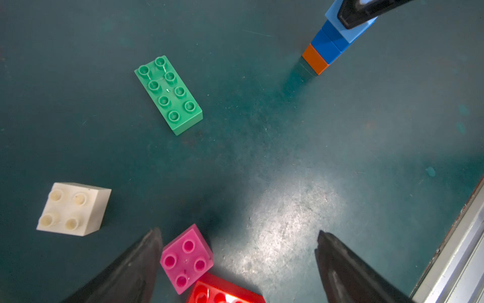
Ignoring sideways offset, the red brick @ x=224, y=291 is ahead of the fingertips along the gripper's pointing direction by 0.8 cm.
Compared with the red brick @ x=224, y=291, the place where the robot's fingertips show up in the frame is higher.
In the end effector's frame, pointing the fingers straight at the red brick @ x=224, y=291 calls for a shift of 1.2 cm left and 6.4 cm down.
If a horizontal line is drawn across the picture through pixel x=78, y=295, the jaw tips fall above it.
